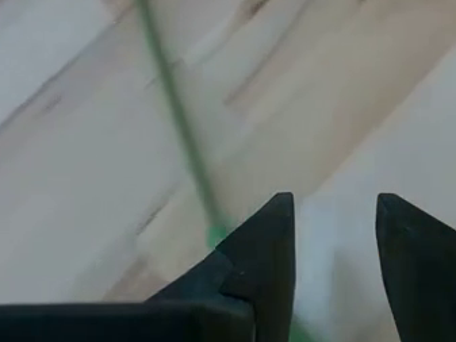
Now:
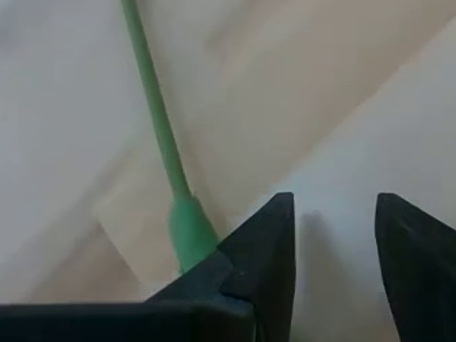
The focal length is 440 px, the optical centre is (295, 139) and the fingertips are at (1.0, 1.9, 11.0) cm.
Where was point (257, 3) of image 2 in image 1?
[268, 66]
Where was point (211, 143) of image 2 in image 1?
[237, 180]
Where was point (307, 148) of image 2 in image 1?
[317, 179]
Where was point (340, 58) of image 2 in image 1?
[339, 108]
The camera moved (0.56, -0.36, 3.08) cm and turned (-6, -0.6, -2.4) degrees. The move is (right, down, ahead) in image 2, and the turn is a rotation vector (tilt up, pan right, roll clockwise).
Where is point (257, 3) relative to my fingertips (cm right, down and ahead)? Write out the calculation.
Match in image 1: (268, 66)
Lens distortion: small
Without the rotation = (268, 66) rotated by (6, 0.6, 2.4) degrees = (276, 17)
Shift in x = 276 - 257 = 19 px
Pixels from centre = 276 - 295 = -19 px
Depth = (focal length * move right - pixels from centre * move ahead) / shift = (440 * 0.56 - (-19) * 3.08) / 19 = (246.4 - (-58.52)) / 19 = 304.92 / 19 = 16.0 cm
Right of the camera = (x - centre x) * depth / focal length = (257 - 295) * 16.0 / 440 = -1.4 cm
Down from the camera = (y - centre y) * depth / focal length = (3 - 139) * 16.0 / 440 = -4.9 cm
From the fingertips = (right, down, depth) - fingertips = (-1.4, -4.9, 16.0) - (1.0, 1.9, 11.0) = (-2.4, -6.8, 5.0) cm
Would closing now pinch that exact spot? no
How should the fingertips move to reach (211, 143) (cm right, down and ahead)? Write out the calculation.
Match in image 1: (237, 180)
Lens distortion: small
Without the rotation = (237, 180) rotated by (6, 0.6, 2.4) degrees = (241, 131)
Shift in x = 241 - 211 = 30 px
Pixels from centre = 241 - 295 = -54 px
Depth = (focal length * move right - pixels from centre * move ahead) / shift = (440 * 0.56 - (-54) * 3.08) / 30 = (246.4 - (-166.32)) / 30 = 412.72 / 30 = 13.8 cm
Right of the camera = (x - centre x) * depth / focal length = (211 - 295) * 13.8 / 440 = -2.6 cm
Down from the camera = (y - centre y) * depth / focal length = (143 - 139) * 13.8 / 440 = 0.1 cm
From the fingertips = (right, down, depth) - fingertips = (-2.6, 0.1, 13.8) - (1.0, 1.9, 11.0) = (-3.6, -1.8, 2.8) cm
Would closing now pinch that exact spot? no
